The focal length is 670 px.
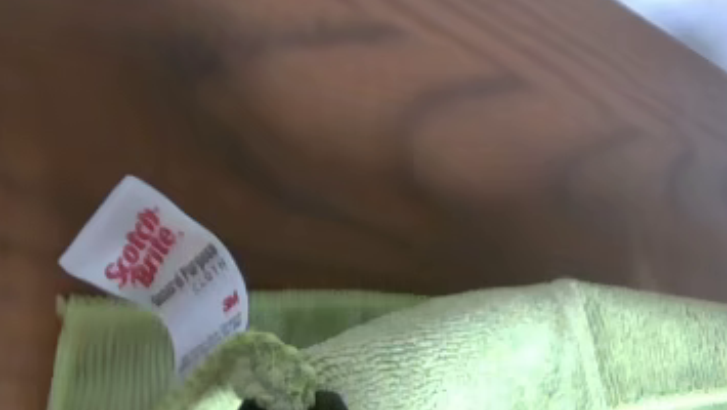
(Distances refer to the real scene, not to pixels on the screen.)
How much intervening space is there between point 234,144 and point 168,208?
0.030 metres

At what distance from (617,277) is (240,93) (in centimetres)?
25.3

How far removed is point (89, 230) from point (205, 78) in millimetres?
55

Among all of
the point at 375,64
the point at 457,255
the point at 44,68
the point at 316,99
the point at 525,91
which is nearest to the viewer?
the point at 44,68

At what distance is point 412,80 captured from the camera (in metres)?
0.253

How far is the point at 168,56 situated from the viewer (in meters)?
0.177

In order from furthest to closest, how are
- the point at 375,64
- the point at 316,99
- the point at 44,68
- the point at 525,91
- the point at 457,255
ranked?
1. the point at 525,91
2. the point at 457,255
3. the point at 375,64
4. the point at 316,99
5. the point at 44,68

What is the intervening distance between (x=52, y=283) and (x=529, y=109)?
22.7 cm

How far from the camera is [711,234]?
0.473 meters

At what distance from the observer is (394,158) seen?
243 millimetres

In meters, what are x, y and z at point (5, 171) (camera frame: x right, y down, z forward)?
(-0.082, -0.008, 0.144)

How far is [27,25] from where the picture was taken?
14.9cm

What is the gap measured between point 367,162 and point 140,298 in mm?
98

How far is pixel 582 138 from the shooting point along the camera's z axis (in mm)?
349

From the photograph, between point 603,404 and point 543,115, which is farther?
point 543,115

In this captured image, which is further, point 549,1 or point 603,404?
point 549,1

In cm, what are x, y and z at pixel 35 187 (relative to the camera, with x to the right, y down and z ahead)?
(-7.7, -0.4, 14.9)

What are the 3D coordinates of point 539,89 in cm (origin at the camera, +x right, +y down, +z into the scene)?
(8.1, -5.4, 32.1)

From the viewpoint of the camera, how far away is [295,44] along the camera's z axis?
0.211 meters

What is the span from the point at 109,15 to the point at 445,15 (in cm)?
14.6

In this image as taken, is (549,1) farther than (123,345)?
Yes

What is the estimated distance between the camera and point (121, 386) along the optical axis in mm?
163

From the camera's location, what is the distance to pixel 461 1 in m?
0.278
